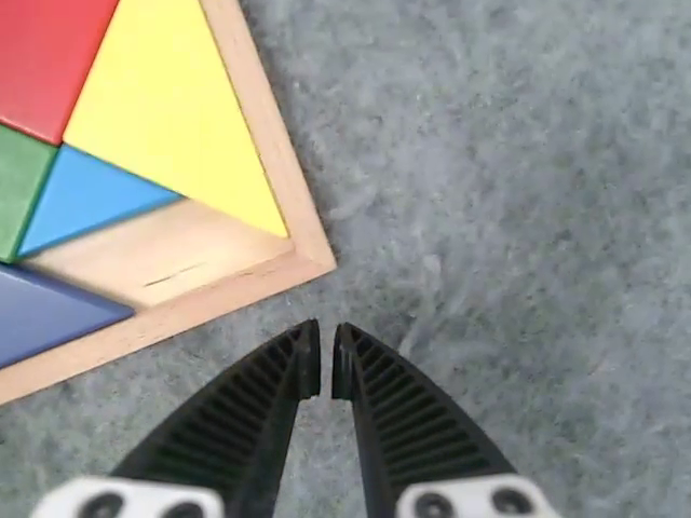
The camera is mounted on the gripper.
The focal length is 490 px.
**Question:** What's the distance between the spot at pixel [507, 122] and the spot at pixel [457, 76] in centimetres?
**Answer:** 2.4 centimeters.

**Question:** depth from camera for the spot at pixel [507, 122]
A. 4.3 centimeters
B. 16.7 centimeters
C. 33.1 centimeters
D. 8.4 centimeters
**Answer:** B. 16.7 centimeters

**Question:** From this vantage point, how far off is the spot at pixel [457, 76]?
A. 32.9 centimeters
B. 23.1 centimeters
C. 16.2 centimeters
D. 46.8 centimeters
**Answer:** C. 16.2 centimeters

